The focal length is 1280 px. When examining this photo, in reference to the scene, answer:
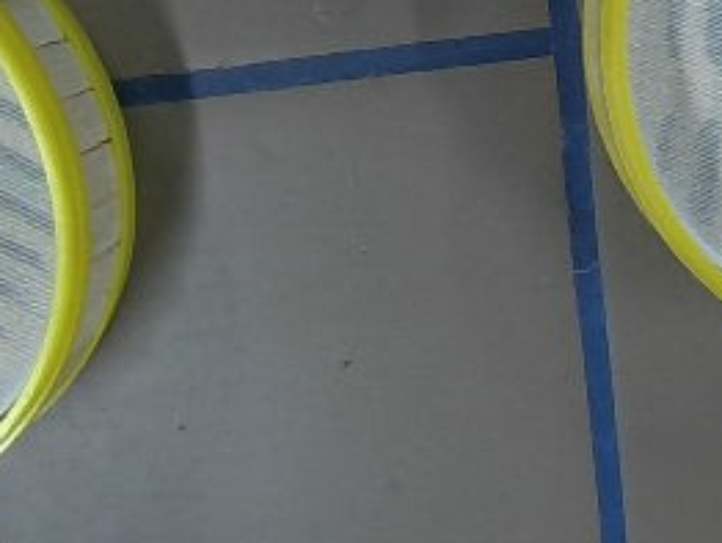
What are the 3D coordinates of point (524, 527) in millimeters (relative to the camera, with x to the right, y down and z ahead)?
(63, 99, 493)

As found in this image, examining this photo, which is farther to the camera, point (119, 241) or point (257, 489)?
point (257, 489)

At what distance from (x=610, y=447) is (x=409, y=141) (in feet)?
0.46

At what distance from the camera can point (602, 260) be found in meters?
0.47

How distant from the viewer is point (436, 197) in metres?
0.47

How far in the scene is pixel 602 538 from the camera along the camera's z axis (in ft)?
1.61

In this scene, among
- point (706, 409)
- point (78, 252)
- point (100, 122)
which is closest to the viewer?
point (78, 252)

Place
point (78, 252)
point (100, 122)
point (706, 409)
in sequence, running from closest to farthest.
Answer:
point (78, 252), point (100, 122), point (706, 409)

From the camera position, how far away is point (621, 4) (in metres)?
0.38

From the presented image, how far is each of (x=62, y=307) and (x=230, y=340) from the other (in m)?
0.08

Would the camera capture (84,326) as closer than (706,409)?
Yes

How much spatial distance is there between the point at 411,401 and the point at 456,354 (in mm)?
25

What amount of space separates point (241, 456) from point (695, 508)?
0.18 metres

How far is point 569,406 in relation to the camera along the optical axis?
480mm

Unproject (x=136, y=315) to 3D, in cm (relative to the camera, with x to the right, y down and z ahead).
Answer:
(-8.2, 1.6, 48.5)

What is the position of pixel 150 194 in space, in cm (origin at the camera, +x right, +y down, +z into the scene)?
(-7.5, -2.8, 47.4)

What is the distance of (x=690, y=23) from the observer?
42.0cm

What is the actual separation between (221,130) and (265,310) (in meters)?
0.07

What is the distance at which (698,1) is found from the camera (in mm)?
418

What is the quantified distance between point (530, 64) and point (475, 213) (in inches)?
2.25

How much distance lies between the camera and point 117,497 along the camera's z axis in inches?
19.82

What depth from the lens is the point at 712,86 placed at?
1.393ft

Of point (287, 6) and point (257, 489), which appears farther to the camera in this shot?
point (257, 489)
